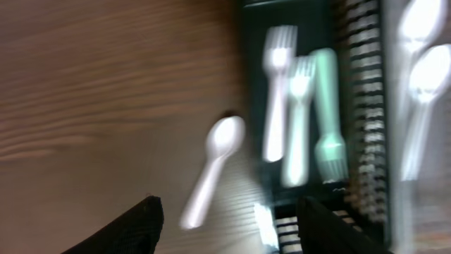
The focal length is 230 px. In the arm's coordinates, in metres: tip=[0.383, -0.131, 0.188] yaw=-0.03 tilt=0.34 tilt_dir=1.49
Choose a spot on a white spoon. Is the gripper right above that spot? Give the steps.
White spoon: at (226, 135)
Spot straight below the gripper: (223, 135)
Offset right in the picture ≈ 0.004 m
Offset up in the picture ≈ 0.001 m
Picture right, in the arm's axes = (cos(yaw), sin(yaw)) = (cos(-0.03), sin(-0.03)) = (1.000, -0.030)
Picture up, in the arm's axes = (-sin(yaw), cos(yaw)) = (0.030, 1.000)
Move = offset right × picture right + offset up × picture up = 0.004 × (1.000, -0.030) + 0.001 × (0.030, 1.000) = (0.004, 0.001) m
Goal = tip + move = (0.383, -0.131) + (0.004, 0.001) = (0.387, -0.130) m
Length of the move = √(0.004² + 0.001²) = 0.004 m
Lined up (within 0.02 m)? 0.004 < 0.02, so yes
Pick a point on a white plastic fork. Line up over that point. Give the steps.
White plastic fork: at (279, 52)
Spot straight below the gripper: (223, 135)
Offset right in the picture ≈ 0.066 m
Offset up in the picture ≈ 0.102 m
Picture right, in the arm's axes = (cos(yaw), sin(yaw)) = (cos(-0.03), sin(-0.03)) = (1.000, -0.030)
Picture up, in the arm's axes = (-sin(yaw), cos(yaw)) = (0.030, 1.000)
Move = offset right × picture right + offset up × picture up = 0.066 × (1.000, -0.030) + 0.102 × (0.030, 1.000) = (0.069, 0.100) m
Goal = tip + move = (0.383, -0.131) + (0.069, 0.100) = (0.452, -0.031) m
Length of the move = √(0.069² + 0.100²) = 0.121 m
Lined up before moving (within 0.02 m)? 0.121 ≥ 0.02, so no
